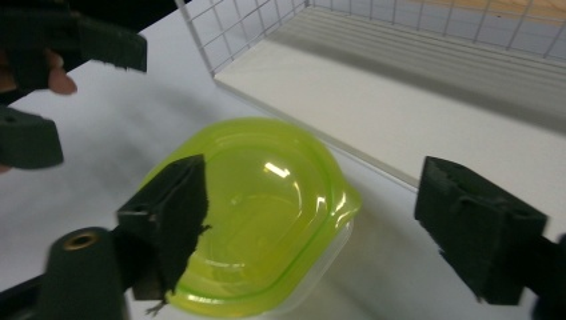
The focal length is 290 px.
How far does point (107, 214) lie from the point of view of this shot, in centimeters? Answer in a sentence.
From where the picture was taken, point (107, 214) is about 22.7 centimeters away.
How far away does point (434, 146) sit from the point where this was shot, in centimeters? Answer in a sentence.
The distance between the lens and point (434, 146) is 19.4 centimeters.
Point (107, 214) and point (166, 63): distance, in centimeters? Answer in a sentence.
Point (107, 214) and point (166, 63) sit about 20.4 centimeters from each other.
